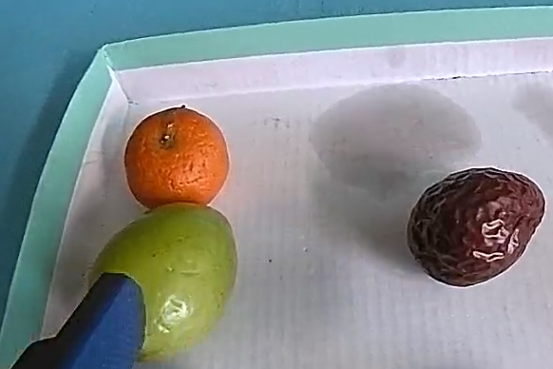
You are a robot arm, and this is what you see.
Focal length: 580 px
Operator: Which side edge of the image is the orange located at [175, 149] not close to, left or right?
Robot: Right
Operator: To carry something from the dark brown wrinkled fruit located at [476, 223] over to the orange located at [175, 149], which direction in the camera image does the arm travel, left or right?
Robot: Left
